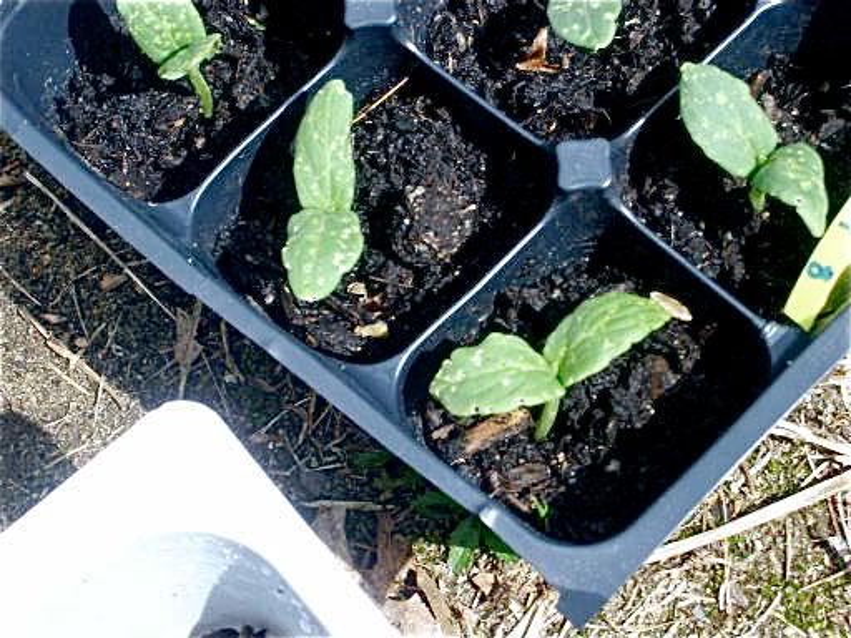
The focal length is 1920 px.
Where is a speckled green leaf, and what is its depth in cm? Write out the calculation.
Location: (494, 377)
Endpoints: (431, 384), (554, 371)
Apparent span = √((554 - 431)² + (384 - 371)²) = 124 px
True span ≈ 2.4 cm
Distance from the camera = focal length × true span / apparent span = 1920 × 2.4 / 124 = 37.2 cm
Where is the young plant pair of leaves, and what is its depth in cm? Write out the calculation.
Location: (549, 369)
Endpoints: (441, 402), (667, 309)
Apparent span = √((667 - 441)² + (402 - 309)²) = 244 px
True span ≈ 4.7 cm
Distance from the camera = focal length × true span / apparent span = 1920 × 4.7 / 244 = 37.0 cm
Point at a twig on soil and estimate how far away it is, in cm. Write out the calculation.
Location: (98, 241)
Endpoints: (24, 171), (173, 318)
Apparent span = √((173 - 24)² + (318 - 171)²) = 209 px
True span ≈ 5.1 cm
Distance from the camera = focal length × true span / apparent span = 1920 × 5.1 / 209 = 46.9 cm
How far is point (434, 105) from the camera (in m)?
0.410
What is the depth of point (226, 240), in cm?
40.7
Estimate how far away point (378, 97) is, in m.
0.413
